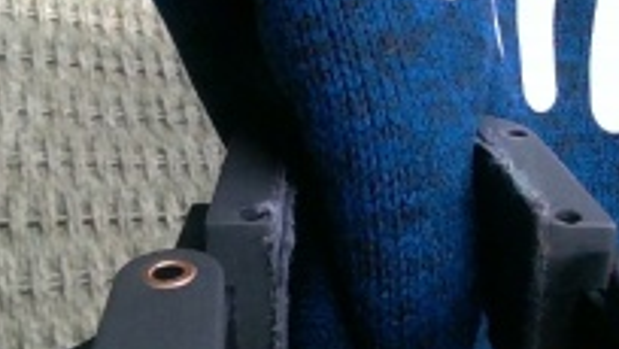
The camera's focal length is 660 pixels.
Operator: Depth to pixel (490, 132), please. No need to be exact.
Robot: The camera depth at pixel (490, 132) is 10 cm.
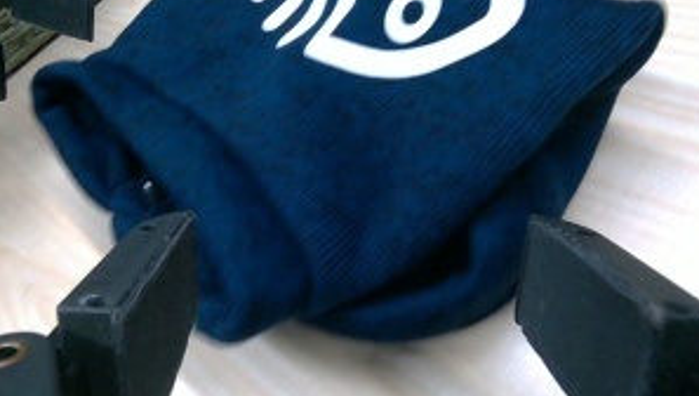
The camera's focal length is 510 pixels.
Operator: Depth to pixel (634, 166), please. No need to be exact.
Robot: The camera depth at pixel (634, 166) is 18 cm.
